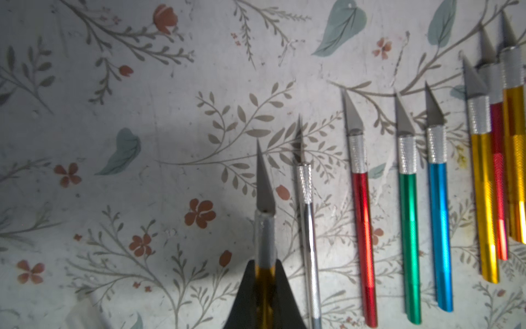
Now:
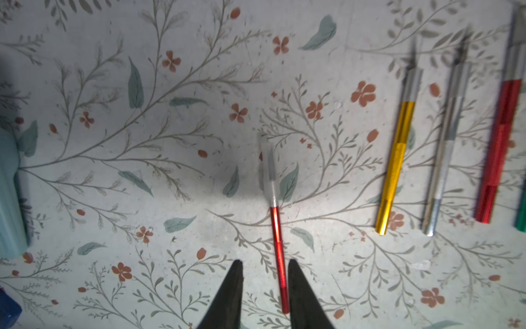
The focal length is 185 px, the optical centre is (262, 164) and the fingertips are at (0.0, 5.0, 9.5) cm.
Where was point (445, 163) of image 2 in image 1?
[313, 275]
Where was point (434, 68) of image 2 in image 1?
[276, 169]
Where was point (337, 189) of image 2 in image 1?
out of view
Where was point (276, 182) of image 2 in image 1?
out of view
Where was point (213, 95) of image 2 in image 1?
out of view
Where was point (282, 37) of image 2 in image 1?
[67, 164]
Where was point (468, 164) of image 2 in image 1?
[342, 263]
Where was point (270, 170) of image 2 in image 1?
out of view
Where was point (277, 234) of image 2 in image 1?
out of view
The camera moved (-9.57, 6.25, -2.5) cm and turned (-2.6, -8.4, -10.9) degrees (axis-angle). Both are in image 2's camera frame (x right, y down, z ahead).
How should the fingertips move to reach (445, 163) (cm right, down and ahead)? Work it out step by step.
Match in image 1: (313, 275)
Lens distortion: small
Without the rotation = (313, 275) rotated by (2.6, 8.4, 10.9) degrees = (320, 279)
Shift in x = 320 − 445 = -125 px
Pixels from centre = 320 − 262 = 58 px
Depth = (focal length × move right − pixels from centre × move ahead) ÷ shift = (185 × (-9.57) − 58 × (-2.5)) ÷ (-125) = (-1770.45 − (-145)) ÷ (-125) = -1625.45 ÷ (-125) = 13.0 cm
Right of the camera = (x − centre x) × depth ÷ focal length = (445 − 262) × 13.0 ÷ 185 = 12.9 cm
Down from the camera = (y − centre y) × depth ÷ focal length = (163 − 164) × 13.0 ÷ 185 = -0.1 cm
From the fingertips = (right, down, depth) − fingertips = (12.9, -0.1, 13.0) − (0.0, 5.0, 9.5) = (12.9, -5.1, 3.5) cm
Would closing now pinch that exact spot? no
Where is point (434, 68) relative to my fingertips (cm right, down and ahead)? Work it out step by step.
Match in image 1: (276, 169)
Lens distortion: small
Without the rotation = (276, 169) rotated by (2.6, 8.4, 10.9) degrees = (303, 166)
Shift in x = 303 − 434 = -131 px
Pixels from centre = 303 − 262 = 41 px
Depth = (focal length × move right − pixels from centre × move ahead) ÷ shift = (185 × (-9.57) − 41 × (-2.5)) ÷ (-131) = (-1770.45 − (-102.5)) ÷ (-131) = -1667.95 ÷ (-131) = 12.7 cm
Right of the camera ≈ 11.9 cm
Down from the camera ≈ -6.2 cm
From the fingertips = (right, down, depth) − fingertips = (11.9, -6.2, 12.7) − (0.0, 5.0, 9.5) = (11.9, -11.2, 3.2) cm
Would closing now pinch that exact spot? no
